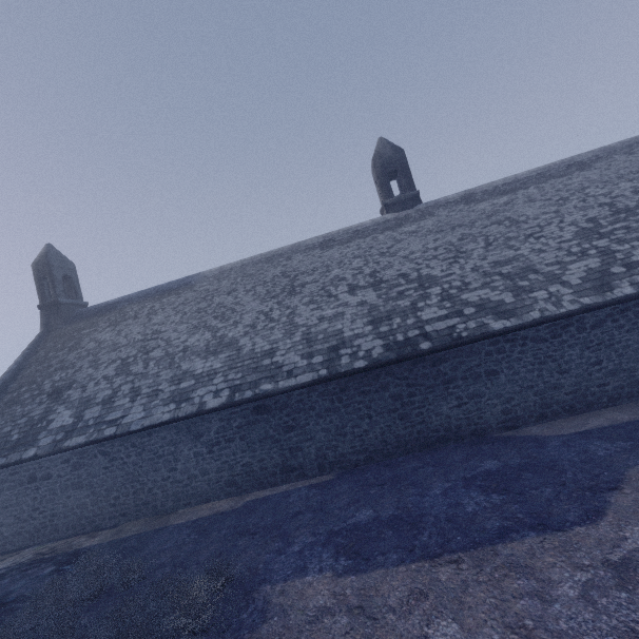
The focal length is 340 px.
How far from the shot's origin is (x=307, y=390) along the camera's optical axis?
10.5 meters

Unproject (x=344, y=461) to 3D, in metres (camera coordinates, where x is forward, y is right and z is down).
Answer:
(10.34, 0.75, 4.32)

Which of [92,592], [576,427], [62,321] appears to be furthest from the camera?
[62,321]

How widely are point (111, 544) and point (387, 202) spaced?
17032mm

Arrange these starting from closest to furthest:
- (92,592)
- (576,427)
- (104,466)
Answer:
(92,592)
(576,427)
(104,466)

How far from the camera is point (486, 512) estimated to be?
21.3 ft

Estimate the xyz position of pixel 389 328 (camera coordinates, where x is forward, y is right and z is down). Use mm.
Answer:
(11042, 2288, 291)

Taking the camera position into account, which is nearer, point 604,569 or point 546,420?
point 604,569

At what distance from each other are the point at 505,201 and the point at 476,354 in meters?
8.93

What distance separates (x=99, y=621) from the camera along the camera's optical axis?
591cm

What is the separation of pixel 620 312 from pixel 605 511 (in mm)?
6427

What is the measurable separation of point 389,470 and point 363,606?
14.8 ft

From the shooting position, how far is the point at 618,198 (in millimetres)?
12820

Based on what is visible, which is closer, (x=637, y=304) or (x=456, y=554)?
(x=456, y=554)

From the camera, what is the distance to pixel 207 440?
10.8 m

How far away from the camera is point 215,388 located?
11235 millimetres

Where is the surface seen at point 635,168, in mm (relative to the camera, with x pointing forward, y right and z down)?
(14050, 13121, -6291)

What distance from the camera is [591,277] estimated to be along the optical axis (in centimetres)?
1028

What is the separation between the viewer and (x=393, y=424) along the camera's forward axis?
10.2 metres

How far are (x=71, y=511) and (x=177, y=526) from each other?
4.56m

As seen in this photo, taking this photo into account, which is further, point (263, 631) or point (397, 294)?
point (397, 294)

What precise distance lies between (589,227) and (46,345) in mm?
23930

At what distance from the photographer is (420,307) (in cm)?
1136
